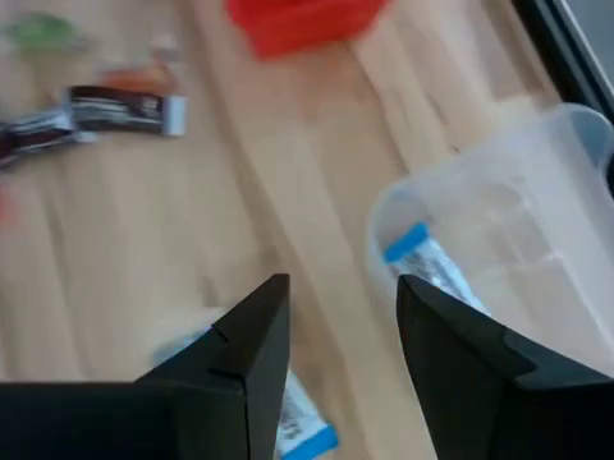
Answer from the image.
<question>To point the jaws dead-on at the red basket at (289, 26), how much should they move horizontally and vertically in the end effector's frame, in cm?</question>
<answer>2.7 centimeters left / 8.2 centimeters up.</answer>
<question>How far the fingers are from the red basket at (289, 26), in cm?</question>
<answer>Approx. 20.5 centimeters.</answer>
